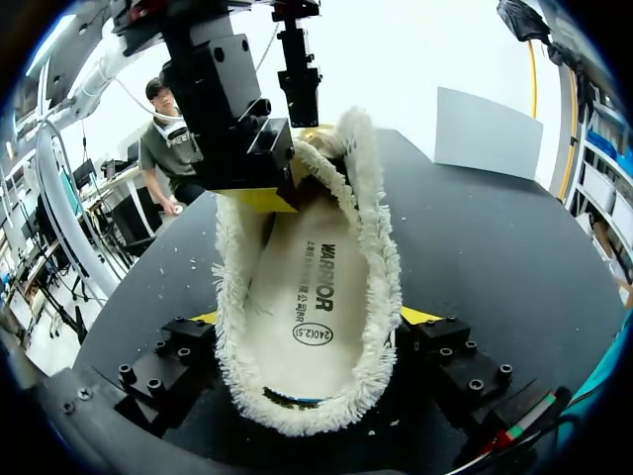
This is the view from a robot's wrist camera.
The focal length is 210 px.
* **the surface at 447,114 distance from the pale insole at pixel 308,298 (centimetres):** 36
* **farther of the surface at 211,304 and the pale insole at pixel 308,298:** surface at 211,304
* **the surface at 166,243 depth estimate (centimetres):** 19
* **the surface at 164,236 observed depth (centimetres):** 21
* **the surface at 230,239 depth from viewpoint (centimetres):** 9
